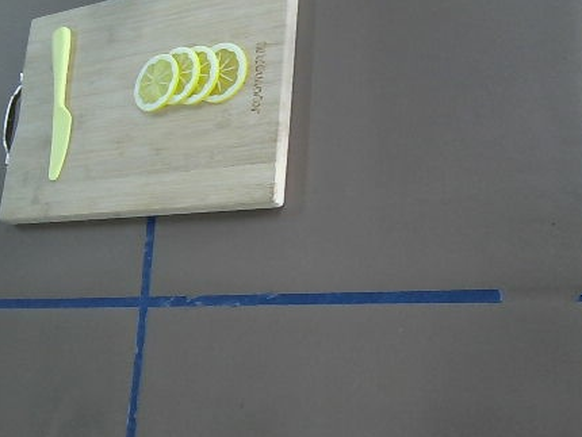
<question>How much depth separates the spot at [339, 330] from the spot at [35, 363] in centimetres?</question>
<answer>12.8 cm</answer>
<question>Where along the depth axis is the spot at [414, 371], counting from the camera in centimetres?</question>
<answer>46.6 cm</answer>
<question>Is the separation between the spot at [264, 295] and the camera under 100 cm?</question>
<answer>Yes</answer>
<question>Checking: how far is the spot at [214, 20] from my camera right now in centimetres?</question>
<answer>62.3 cm</answer>
